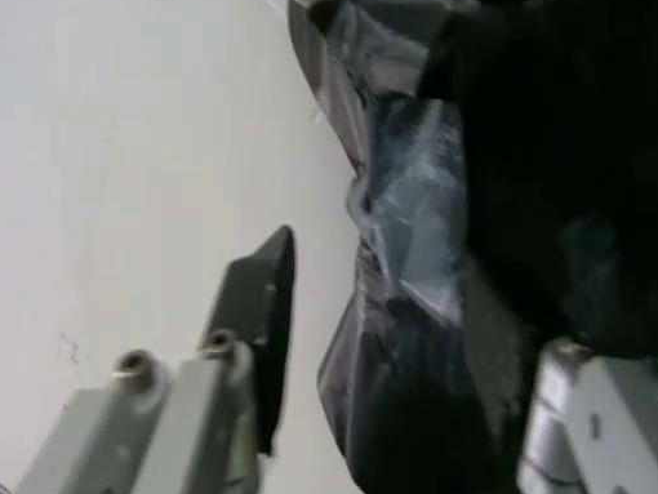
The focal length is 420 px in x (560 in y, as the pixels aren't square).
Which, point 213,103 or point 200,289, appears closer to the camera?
point 213,103

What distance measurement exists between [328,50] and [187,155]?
121 mm

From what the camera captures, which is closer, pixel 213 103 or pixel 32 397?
pixel 213 103

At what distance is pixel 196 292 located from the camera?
0.277m

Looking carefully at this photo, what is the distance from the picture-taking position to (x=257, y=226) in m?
0.234

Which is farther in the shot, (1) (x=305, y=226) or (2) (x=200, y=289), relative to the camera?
(2) (x=200, y=289)

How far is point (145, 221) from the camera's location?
261 mm

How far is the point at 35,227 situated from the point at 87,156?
0.091 meters

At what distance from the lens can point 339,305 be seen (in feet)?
0.779

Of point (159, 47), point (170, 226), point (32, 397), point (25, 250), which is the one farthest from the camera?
point (32, 397)

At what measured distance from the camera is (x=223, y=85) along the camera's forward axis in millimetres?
201

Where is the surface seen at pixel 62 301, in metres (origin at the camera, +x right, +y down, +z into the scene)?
(-0.218, 0.033, 0.337)

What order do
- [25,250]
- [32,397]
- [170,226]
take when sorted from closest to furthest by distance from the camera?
[170,226], [25,250], [32,397]

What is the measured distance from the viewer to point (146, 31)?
0.662 feet

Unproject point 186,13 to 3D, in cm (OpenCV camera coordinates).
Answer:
(-6.5, -8.0, 19.1)

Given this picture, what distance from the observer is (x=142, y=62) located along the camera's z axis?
0.210 m

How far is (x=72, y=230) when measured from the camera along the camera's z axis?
0.955ft

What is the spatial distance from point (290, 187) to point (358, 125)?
81 mm

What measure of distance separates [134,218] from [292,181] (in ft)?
0.385

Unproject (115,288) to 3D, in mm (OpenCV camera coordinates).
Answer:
(-157, 23, 305)

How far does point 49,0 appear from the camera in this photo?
0.211m

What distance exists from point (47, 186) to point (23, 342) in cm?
18.3
